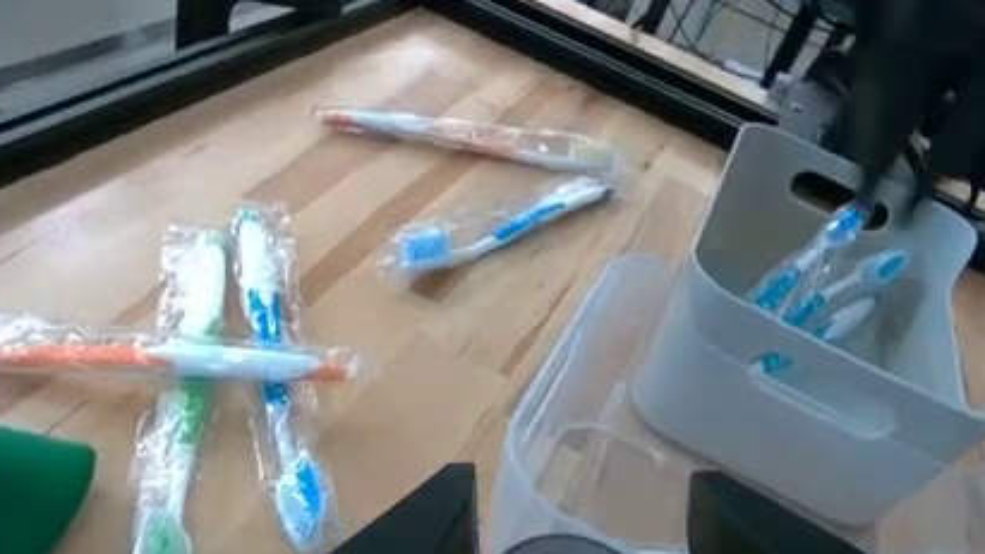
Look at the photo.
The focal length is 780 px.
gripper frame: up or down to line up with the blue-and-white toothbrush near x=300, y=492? Move the gripper down.
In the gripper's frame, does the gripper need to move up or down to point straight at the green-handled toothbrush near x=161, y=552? You'd move down.
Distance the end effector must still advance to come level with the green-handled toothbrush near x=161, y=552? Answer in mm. Something like 98 millimetres.
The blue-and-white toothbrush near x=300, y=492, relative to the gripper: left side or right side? Left.
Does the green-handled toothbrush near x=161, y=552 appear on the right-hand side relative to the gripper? No
